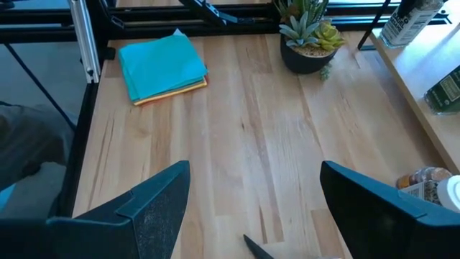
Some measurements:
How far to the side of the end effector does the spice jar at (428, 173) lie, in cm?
right 23.9

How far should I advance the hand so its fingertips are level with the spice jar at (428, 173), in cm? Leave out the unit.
16.2

